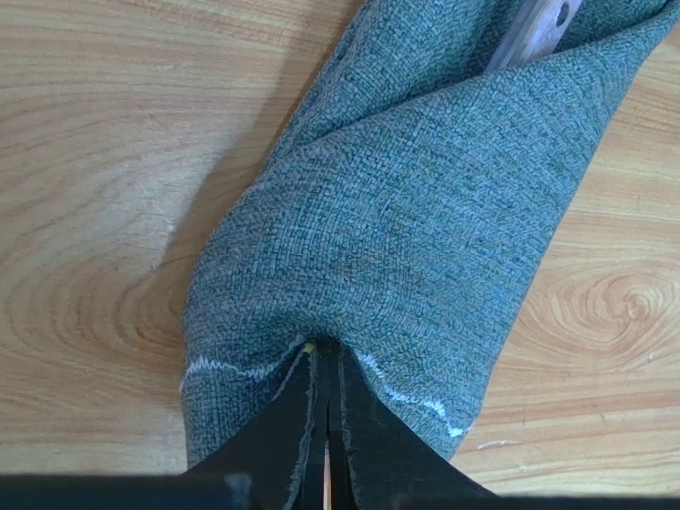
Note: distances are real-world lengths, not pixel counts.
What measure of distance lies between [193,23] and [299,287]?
6.2 centimetres

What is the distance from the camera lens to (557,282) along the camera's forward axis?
21.8 cm

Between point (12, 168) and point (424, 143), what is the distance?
0.296 ft

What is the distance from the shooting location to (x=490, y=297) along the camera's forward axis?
0.17 m

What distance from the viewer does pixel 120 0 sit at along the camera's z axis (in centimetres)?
13.4

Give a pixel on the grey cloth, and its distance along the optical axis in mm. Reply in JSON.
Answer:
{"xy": [434, 199], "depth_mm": 159}

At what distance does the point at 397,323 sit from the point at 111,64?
0.08 m

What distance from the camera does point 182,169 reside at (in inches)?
5.76

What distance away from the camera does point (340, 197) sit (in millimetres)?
148

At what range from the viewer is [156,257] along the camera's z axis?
5.77 inches

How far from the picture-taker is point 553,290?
0.22 m

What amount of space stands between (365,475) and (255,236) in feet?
0.25

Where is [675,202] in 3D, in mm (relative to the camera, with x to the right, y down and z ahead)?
(126, -20, 246)

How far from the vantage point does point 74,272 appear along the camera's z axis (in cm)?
13.8

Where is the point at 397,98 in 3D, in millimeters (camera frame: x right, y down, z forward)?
(14, -39, 163)

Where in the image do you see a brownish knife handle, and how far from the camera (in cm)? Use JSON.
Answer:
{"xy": [558, 7], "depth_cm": 17.9}

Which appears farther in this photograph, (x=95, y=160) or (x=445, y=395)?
(x=445, y=395)

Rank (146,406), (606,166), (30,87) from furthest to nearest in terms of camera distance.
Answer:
(606,166)
(146,406)
(30,87)
